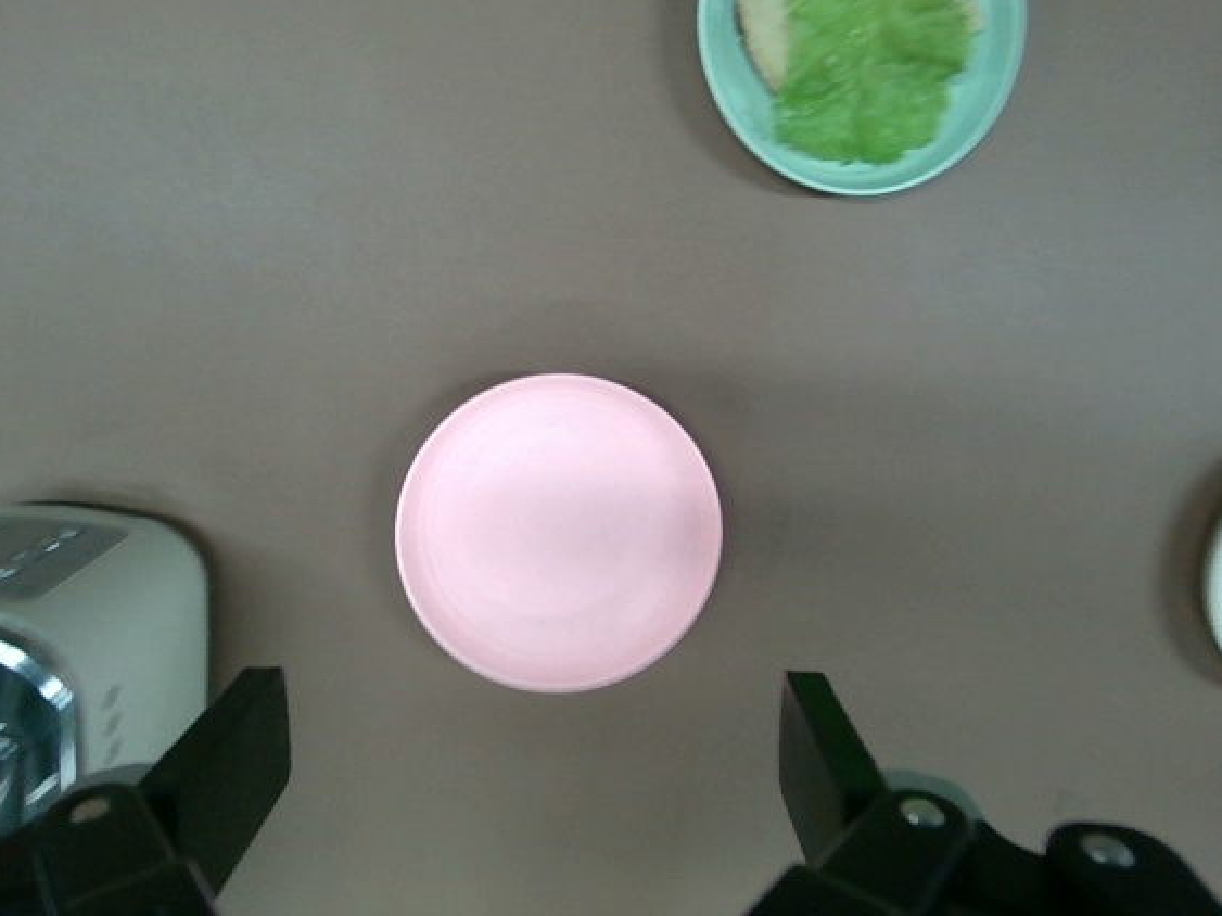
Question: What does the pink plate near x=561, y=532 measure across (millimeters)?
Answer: approx. 201 millimeters

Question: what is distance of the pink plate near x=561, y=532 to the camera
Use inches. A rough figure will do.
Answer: approx. 21 inches

